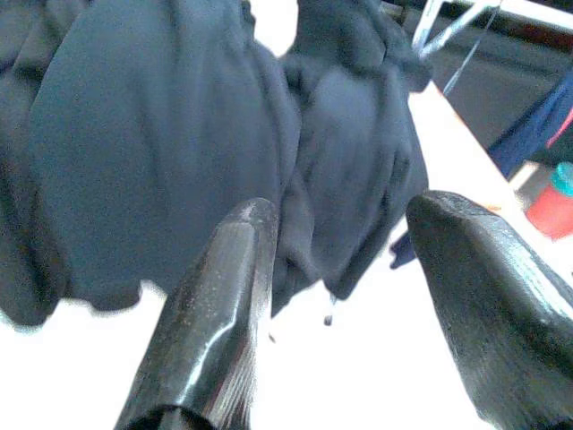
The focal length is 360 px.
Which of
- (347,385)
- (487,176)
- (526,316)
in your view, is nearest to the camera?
(526,316)

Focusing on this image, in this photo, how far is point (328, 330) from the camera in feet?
3.22

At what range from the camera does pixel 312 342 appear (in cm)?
94.7

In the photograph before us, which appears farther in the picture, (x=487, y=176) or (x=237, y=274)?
(x=487, y=176)

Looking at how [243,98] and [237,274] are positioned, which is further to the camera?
[243,98]

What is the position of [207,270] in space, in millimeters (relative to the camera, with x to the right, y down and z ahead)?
(-14, 10, 64)

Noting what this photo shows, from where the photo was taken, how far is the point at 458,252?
0.237 ft

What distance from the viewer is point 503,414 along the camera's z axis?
0.06 meters

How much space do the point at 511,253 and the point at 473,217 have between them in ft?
0.04

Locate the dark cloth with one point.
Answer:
(180, 134)

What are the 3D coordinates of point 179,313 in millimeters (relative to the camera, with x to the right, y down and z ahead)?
(-18, 16, 59)

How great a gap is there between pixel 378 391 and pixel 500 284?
0.96m

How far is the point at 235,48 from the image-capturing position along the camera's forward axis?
21.0 cm

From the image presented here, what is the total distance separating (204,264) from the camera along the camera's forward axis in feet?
0.21

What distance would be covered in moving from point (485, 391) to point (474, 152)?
1.133 feet

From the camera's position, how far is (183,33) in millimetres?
201

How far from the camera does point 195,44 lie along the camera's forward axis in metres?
0.20
